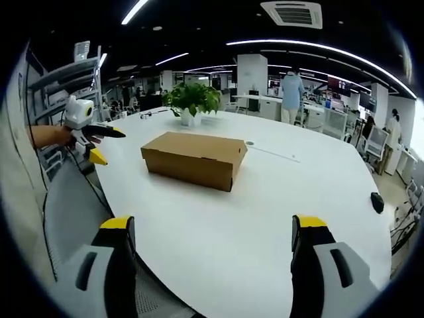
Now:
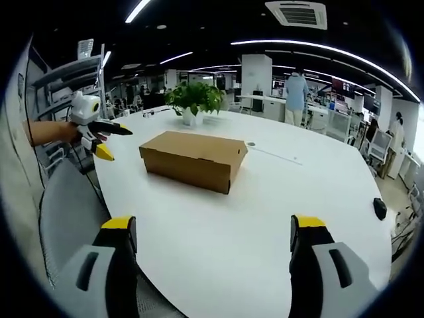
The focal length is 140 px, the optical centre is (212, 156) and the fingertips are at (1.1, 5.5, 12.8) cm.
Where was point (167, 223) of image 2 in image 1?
[171, 222]
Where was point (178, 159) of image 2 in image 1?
[181, 159]
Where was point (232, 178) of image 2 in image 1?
[234, 176]
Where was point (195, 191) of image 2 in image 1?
[198, 189]
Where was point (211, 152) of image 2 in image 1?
[213, 152]
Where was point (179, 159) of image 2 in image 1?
[182, 159]
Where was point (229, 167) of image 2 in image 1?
[231, 165]
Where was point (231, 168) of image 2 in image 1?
[233, 167]
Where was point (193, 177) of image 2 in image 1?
[196, 176]
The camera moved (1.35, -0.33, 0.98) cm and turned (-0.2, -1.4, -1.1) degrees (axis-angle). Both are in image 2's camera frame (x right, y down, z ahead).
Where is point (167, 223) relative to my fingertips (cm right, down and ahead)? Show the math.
Same point in image 1: (171, 222)
Lens distortion: too large to triangulate
Estimated depth ≈ 26.9 cm
Right of the camera ≈ -9.9 cm
Down from the camera ≈ 14.7 cm
From the fingertips = (right, down, depth) − fingertips = (-9.9, 14.7, 26.9) − (1.1, 5.5, 12.8) = (-11.0, 9.2, 14.1) cm
Between the fingers? no
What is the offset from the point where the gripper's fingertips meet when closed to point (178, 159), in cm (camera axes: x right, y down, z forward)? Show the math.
Same point in image 1: (181, 159)
Lens distortion: small
Without the rotation = (181, 159) rotated by (0.2, 1.4, 1.1) degrees = (185, 158)
Disparity in x = 185 − 178 = 7 px, too small to triangulate
Estimated depth ≈ 35.8 cm
Right of the camera ≈ -8.9 cm
Down from the camera ≈ 0.7 cm
From the fingertips = (right, down, depth) − fingertips = (-8.9, 0.7, 35.8) − (1.1, 5.5, 12.8) = (-10.0, -4.8, 23.0) cm
Between the fingers? no
